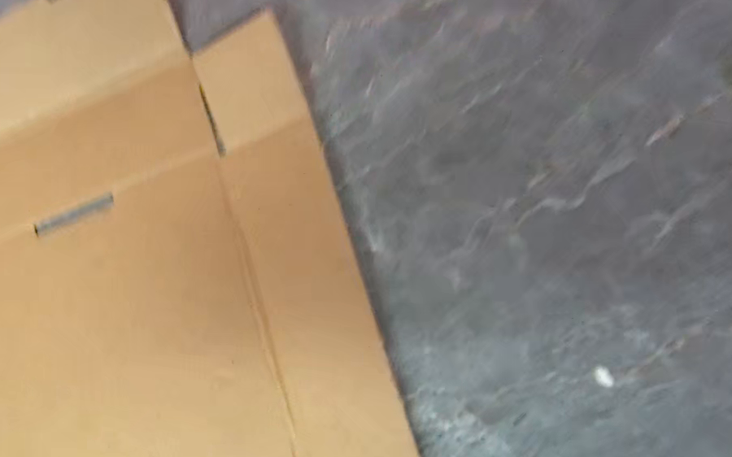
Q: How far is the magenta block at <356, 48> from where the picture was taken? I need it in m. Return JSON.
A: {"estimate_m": null}
Q: At which pixel can you see the paper box, and how far away, in m? Return JSON.
A: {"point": [19, 440], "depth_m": 0.197}
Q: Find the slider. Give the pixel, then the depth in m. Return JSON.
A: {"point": null, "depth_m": null}
Q: Depth to the point at <437, 346>, please. I need it in m. Return JSON.
A: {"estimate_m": 0.205}
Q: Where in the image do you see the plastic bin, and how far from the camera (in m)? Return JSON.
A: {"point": null, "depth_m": null}
